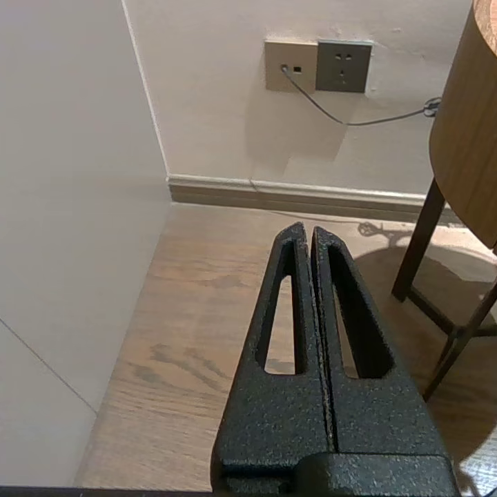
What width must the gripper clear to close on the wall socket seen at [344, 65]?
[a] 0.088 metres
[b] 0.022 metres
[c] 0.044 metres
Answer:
a
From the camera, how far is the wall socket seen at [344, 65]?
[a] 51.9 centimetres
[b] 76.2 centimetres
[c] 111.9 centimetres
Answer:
b
